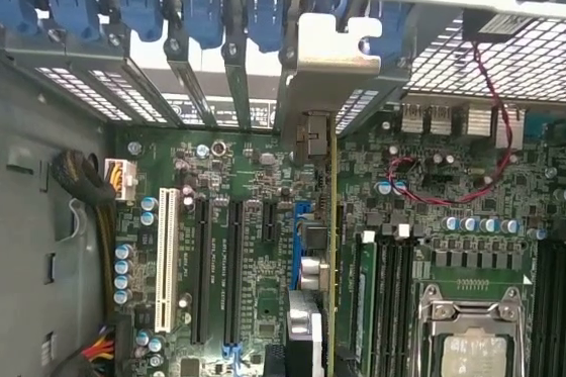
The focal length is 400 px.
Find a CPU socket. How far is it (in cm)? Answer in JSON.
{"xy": [472, 355], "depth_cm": 25.6}
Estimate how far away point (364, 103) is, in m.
0.18
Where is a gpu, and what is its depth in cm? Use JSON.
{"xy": [308, 341], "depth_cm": 12.6}
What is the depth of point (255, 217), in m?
0.25
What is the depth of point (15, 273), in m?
0.16
